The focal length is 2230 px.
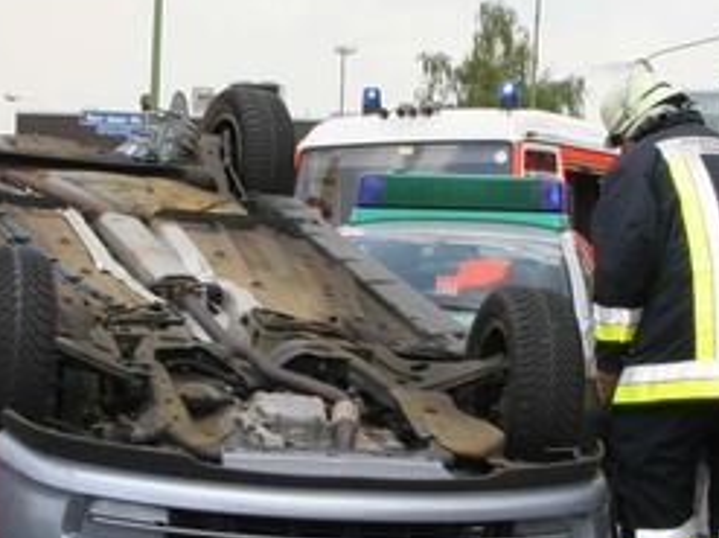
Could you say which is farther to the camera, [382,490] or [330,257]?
[330,257]

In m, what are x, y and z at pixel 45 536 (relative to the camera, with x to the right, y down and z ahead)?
(-0.76, 0.65, 5.38)

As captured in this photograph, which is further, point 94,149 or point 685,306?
point 94,149

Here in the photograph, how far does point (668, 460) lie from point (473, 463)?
108 cm

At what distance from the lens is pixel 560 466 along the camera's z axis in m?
5.86

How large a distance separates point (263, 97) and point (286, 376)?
327 centimetres

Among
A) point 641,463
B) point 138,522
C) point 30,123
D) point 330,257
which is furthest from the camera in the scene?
point 30,123

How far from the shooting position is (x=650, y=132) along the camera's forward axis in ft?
23.2

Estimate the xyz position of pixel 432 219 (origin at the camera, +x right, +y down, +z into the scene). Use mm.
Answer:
(364, -248, 11151)

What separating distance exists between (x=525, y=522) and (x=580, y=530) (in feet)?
0.74

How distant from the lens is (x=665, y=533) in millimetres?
6709

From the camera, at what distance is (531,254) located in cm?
1060

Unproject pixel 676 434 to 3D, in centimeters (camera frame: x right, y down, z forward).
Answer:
(95, 50, 669)

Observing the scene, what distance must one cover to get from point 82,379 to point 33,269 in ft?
1.58

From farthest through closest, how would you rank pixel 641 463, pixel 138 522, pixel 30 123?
1. pixel 30 123
2. pixel 641 463
3. pixel 138 522

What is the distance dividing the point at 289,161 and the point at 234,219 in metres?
1.04

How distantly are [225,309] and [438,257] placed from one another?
3.46m

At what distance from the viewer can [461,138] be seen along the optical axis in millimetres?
19132

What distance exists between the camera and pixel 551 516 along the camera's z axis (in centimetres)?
582

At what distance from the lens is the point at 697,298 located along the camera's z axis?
6661 millimetres

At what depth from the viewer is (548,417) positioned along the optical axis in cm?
602

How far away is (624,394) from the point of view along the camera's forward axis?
22.1ft

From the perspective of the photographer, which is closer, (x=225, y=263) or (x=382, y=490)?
(x=382, y=490)
